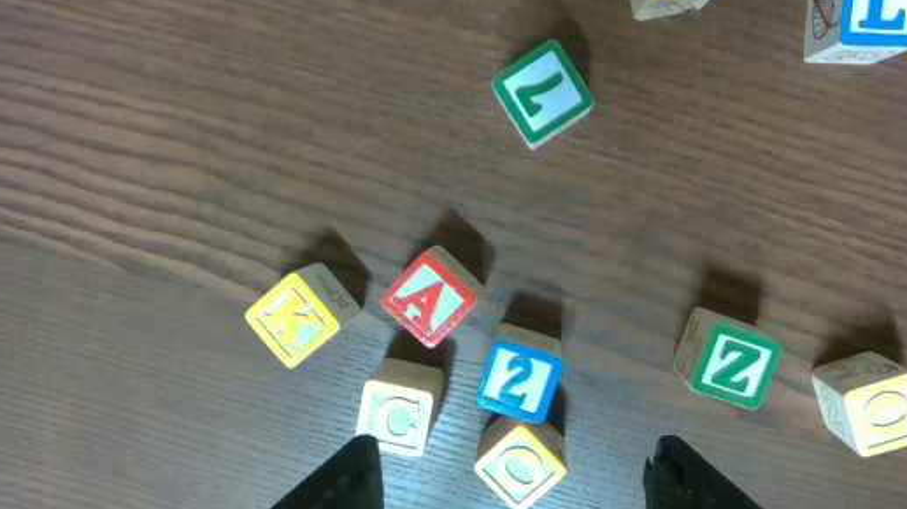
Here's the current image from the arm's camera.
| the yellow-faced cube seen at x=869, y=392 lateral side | Right. |
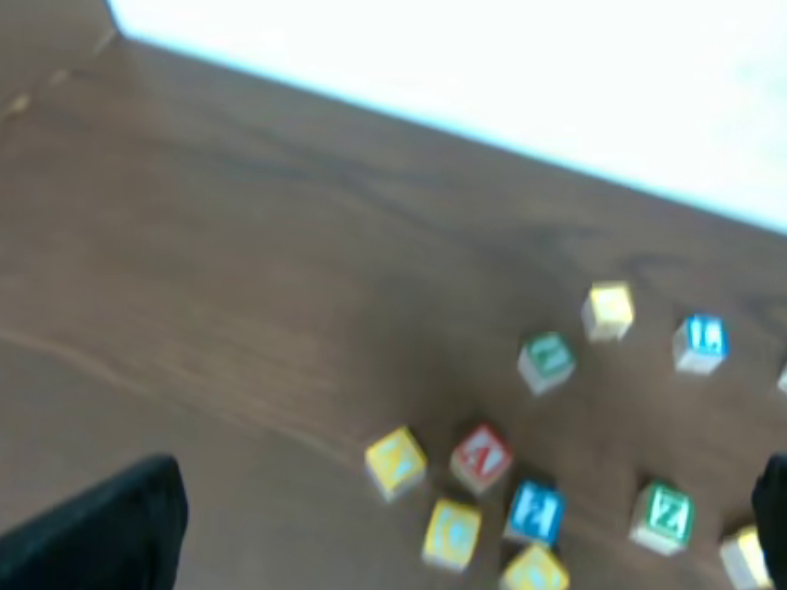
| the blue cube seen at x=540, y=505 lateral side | Right. |
